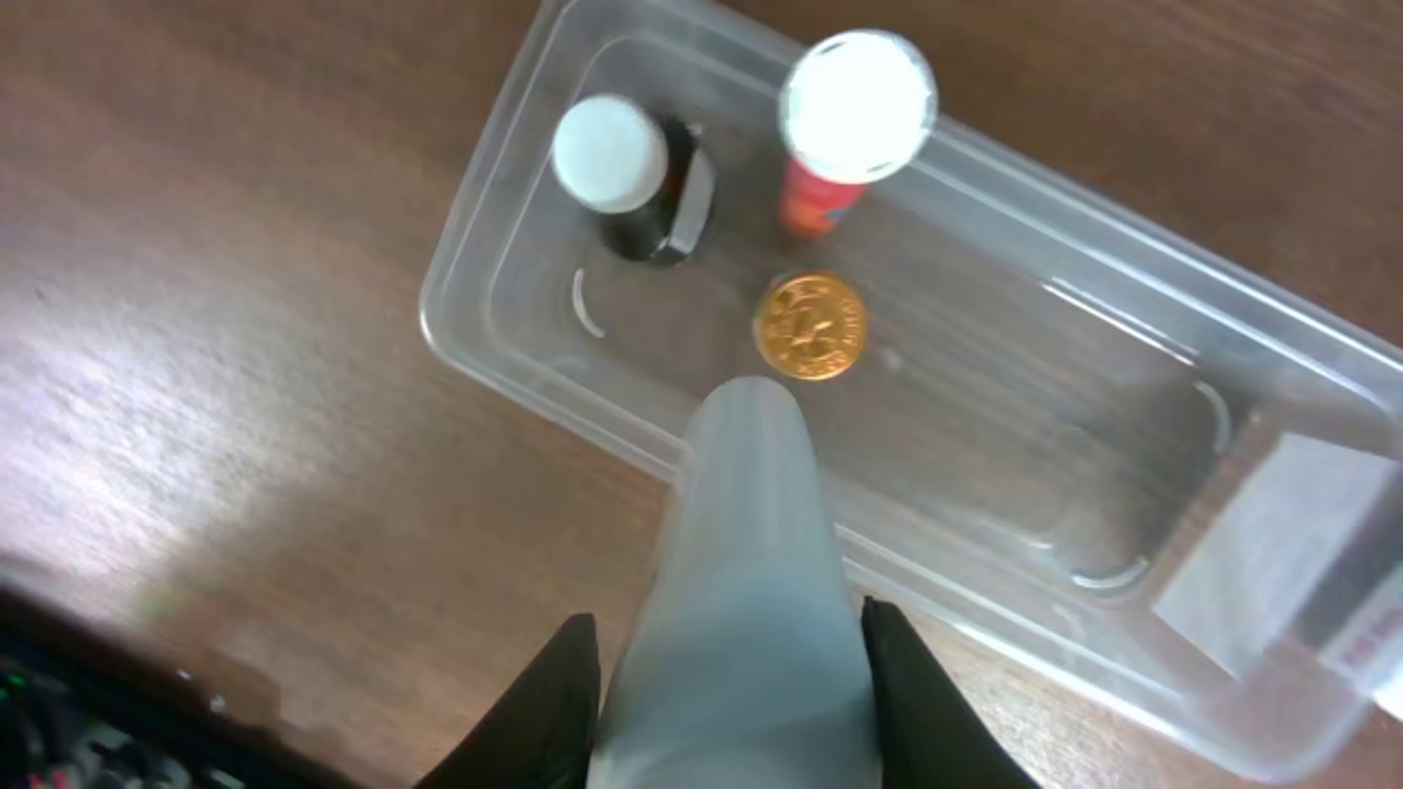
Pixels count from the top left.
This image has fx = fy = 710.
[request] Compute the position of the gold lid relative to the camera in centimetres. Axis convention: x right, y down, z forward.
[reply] (4.2, -2.6, 25.7)
